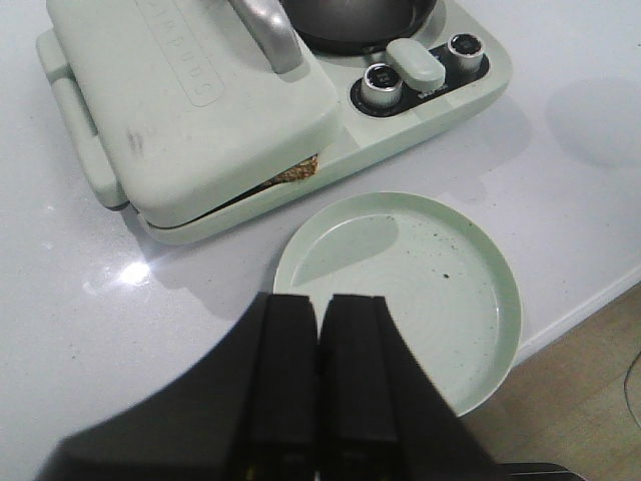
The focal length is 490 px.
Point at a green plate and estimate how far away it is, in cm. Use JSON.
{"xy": [397, 246], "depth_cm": 40.6}
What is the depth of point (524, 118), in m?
0.48
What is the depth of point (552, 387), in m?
1.14
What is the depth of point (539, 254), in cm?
40.9
